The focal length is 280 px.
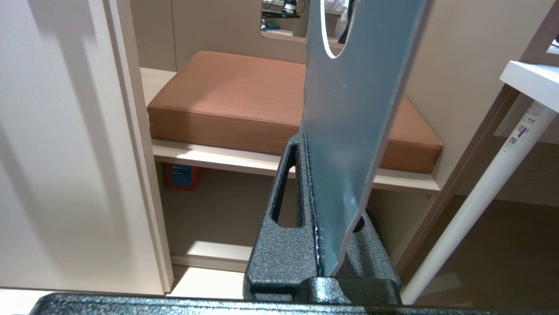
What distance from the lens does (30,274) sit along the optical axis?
701mm

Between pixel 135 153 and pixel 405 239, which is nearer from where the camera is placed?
pixel 135 153

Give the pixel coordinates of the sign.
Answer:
[354, 113]

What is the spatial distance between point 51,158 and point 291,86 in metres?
0.56

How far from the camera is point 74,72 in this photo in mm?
422

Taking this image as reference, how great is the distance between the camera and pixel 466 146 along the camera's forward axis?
22.67 inches

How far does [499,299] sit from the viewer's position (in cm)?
90.6

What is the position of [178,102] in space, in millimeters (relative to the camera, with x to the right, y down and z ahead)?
(-231, -125, 632)

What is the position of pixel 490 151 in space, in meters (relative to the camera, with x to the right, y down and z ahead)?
(0.432, -0.014, 0.580)

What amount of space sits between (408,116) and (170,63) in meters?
0.80

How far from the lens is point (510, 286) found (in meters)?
0.95

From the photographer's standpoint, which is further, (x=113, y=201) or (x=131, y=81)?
(x=113, y=201)

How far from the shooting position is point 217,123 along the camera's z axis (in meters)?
0.63

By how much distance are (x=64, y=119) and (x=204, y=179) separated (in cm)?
62.5

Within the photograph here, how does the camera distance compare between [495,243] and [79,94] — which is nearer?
[79,94]

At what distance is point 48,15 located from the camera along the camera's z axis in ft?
1.24

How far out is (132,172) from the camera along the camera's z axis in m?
0.53

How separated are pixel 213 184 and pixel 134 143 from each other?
57.5 cm
